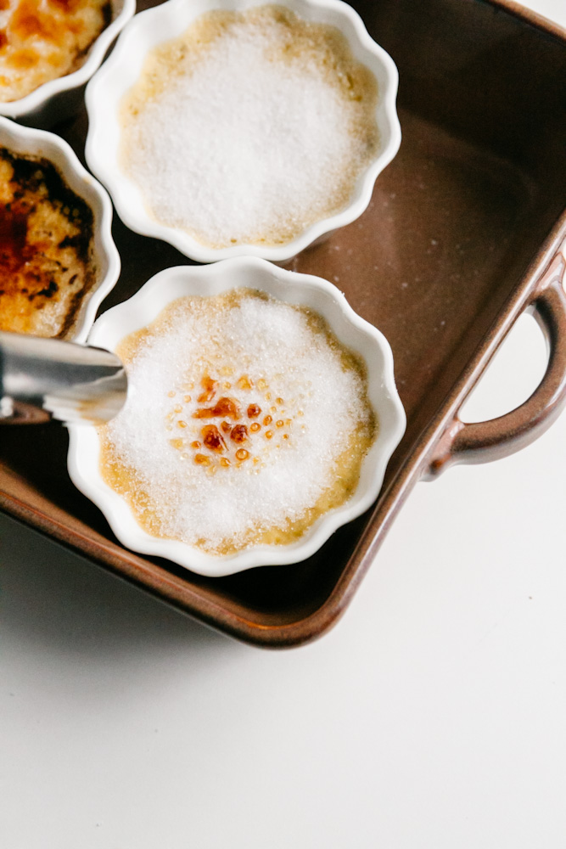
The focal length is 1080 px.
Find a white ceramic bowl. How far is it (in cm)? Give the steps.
Position in the image: (284, 293)
Endpoints: (119, 537), (345, 300)
Span in pixels = sqrt((345 - 119)**2 + (537 - 300)**2) = 327 px
Actual span ~ 8.9 cm
Depth = focal length * actual span / span in pixels = 1080 * 8.9 / 327 = 29.4 cm
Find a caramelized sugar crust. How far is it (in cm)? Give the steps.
Position in the image: (236, 424)
Endpoints: (101, 472), (366, 380)
Span in pixels = sqrt((366 - 101)**2 + (472 - 380)**2) = 281 px
Actual span ~ 7.8 cm
Depth = focal length * actual span / span in pixels = 1080 * 7.8 / 281 = 30.0 cm
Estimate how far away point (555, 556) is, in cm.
33.5
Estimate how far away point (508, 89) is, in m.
0.317
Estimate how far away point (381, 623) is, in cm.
32.7
